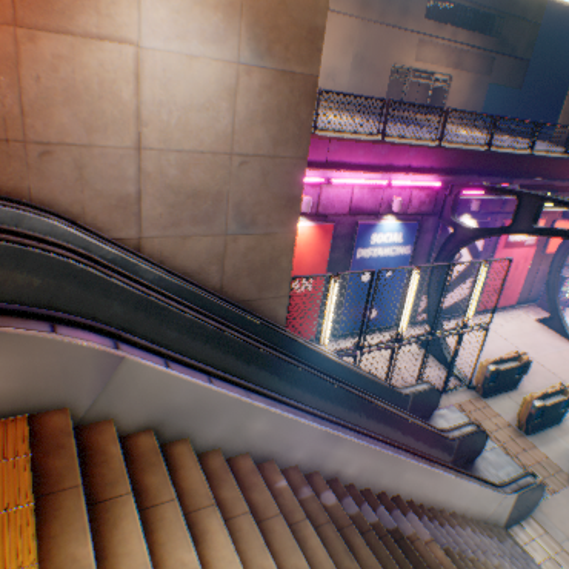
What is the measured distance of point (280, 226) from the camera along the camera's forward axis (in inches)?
394

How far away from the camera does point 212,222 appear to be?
9.38 meters

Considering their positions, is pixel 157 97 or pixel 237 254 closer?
pixel 157 97

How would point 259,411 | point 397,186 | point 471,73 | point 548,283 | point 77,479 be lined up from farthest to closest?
point 471,73
point 548,283
point 397,186
point 259,411
point 77,479

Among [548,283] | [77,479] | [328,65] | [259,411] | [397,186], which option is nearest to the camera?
[77,479]

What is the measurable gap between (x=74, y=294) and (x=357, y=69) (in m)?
34.5

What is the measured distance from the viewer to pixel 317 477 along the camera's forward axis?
21.9ft

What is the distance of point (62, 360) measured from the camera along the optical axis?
456 centimetres

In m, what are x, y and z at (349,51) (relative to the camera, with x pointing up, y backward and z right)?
(16.75, -35.05, 4.89)

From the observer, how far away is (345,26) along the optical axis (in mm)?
34109

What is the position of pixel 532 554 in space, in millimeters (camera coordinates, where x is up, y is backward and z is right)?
(-6191, -10495, 5701)

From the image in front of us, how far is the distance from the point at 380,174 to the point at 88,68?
9.74m

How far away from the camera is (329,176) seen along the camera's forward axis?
14642 mm

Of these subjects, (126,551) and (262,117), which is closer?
(126,551)

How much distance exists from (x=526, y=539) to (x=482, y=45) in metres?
40.1

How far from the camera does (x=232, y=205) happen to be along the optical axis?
30.8ft

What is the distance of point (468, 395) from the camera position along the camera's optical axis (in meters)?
15.6

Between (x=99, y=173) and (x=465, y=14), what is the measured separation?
132 ft

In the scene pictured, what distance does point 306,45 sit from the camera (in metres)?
8.57

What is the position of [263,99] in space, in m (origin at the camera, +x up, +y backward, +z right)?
(3.22, -8.71, -0.29)

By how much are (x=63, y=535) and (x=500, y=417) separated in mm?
14141

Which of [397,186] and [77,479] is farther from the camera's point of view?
[397,186]

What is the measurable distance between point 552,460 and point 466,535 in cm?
647
